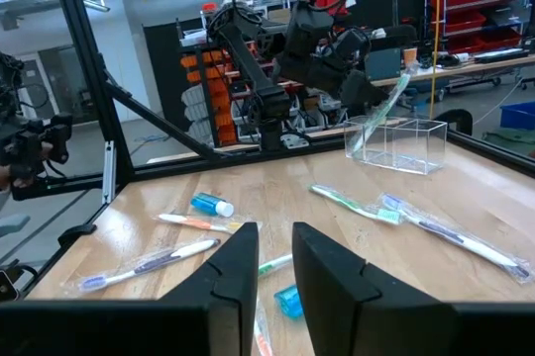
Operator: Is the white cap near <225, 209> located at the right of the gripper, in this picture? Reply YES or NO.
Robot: NO
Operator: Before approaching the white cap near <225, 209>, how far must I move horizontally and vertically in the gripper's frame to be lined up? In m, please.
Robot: 0.042 m left, 0.170 m down
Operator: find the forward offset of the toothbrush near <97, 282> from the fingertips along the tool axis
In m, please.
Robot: About 0.231 m
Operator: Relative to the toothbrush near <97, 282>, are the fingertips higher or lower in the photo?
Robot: Higher
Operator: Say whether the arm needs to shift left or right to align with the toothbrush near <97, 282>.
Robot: Left
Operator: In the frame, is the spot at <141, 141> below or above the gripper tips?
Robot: Above
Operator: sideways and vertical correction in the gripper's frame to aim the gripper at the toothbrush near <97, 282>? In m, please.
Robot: 0.194 m left, 0.204 m down
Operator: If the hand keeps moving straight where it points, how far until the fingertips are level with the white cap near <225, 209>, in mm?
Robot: About 372 mm
